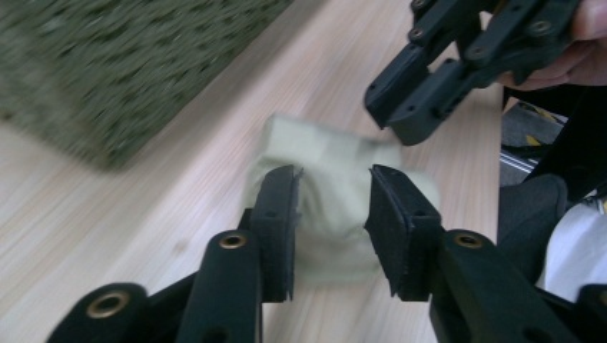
What's the straight distance from the surface at [149, 182] over to the surface at [183, 93]? Tell me briefly. -> My estimate is 57mm.
Which of the surface at [40, 30] and the surface at [52, 182] is at the greater distance from the camera? Tell me briefly. -> The surface at [52, 182] is deeper.
Tell me the distance from the viewpoint to the surface at [156, 22]. Tell me briefly. -> Approximately 138mm.
When you look at this picture and think about how far things are from the camera, which would you say is nearer, the surface at [96, 212] or the surface at [448, 315]? Tell me briefly. -> The surface at [448, 315], it seems.
How far does the surface at [183, 93] lie from the point of view of this shot? Tell me briefly. -> Roughly 180mm.
Range to the surface at [149, 182]? Tell me briefly. -> It's about 156mm away.
